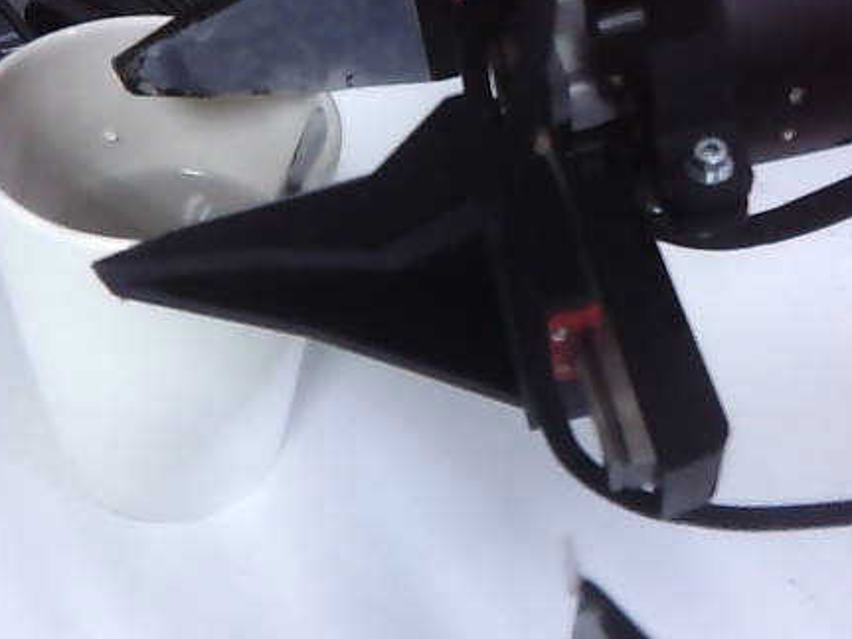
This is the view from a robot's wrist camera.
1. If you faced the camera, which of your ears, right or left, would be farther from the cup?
Left
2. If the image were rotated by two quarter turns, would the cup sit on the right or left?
Right
